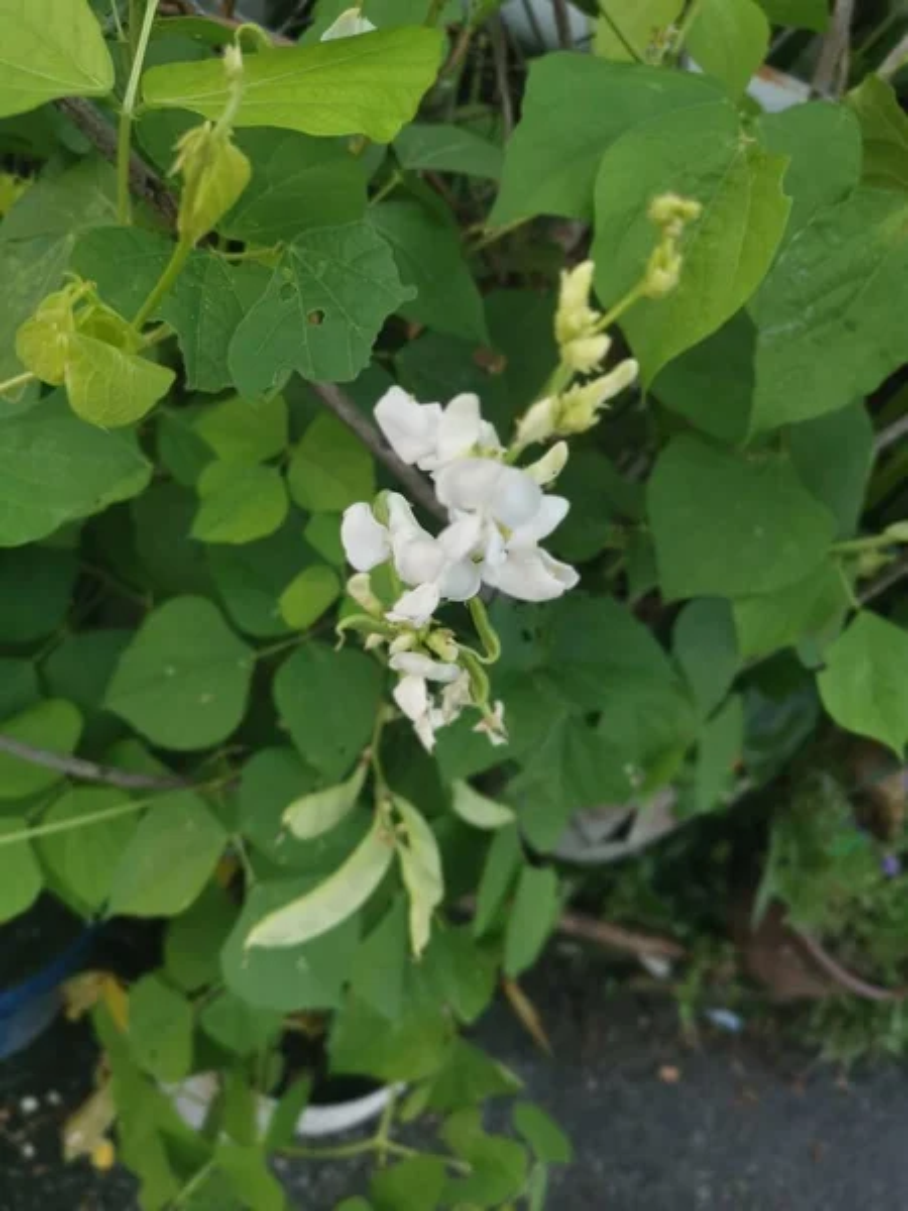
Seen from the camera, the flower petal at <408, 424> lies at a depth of three hundred sixty-six millimetres.
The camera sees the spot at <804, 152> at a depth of four hundred ninety-six millimetres.
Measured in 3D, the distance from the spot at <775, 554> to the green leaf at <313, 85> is two hundred seventy-eight millimetres.
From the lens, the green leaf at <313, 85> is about four hundred nineteen millimetres away.
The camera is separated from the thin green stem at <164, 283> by three hundred ninety-three millimetres.
